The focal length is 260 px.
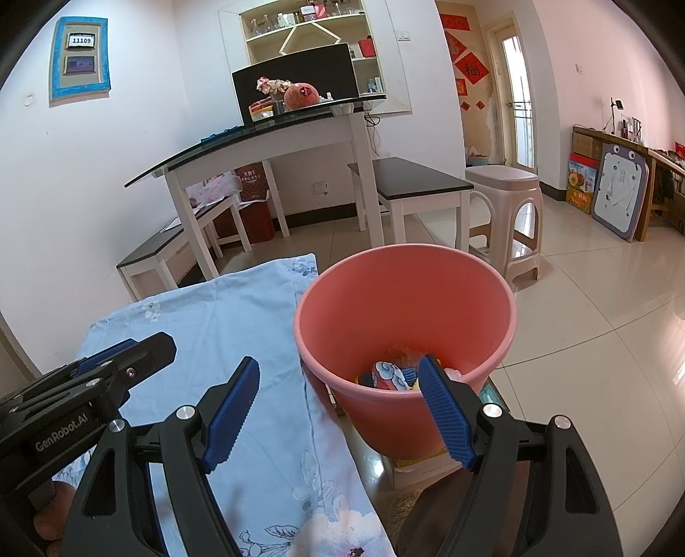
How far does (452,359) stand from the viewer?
14.38 inches

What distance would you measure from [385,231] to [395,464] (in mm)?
1468

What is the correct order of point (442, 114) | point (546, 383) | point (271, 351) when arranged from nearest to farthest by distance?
1. point (271, 351)
2. point (546, 383)
3. point (442, 114)

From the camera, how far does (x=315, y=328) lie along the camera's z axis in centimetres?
28.7

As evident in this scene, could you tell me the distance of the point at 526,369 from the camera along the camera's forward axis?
65.2 cm

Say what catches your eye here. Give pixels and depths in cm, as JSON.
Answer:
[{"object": "pink plastic bin", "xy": [405, 300], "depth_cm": 35.7}, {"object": "beige plastic stool", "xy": [503, 206], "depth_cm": 77.9}]

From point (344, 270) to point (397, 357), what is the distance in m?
0.178

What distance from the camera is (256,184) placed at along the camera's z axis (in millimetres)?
1669

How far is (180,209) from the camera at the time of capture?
72.5 cm

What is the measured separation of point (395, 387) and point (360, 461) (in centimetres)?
33.8

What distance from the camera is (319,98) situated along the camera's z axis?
0.497 meters

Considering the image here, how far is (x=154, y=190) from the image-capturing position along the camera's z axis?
1189 millimetres

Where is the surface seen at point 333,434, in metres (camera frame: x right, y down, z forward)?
(-0.006, 0.113, 0.186)

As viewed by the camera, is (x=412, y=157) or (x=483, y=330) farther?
(x=412, y=157)

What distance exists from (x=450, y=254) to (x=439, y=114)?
1.773 metres

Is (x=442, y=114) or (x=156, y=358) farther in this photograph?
(x=442, y=114)

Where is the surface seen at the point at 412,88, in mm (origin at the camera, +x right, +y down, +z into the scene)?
(495, -1401, 1374)

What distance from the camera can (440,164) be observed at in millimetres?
1695
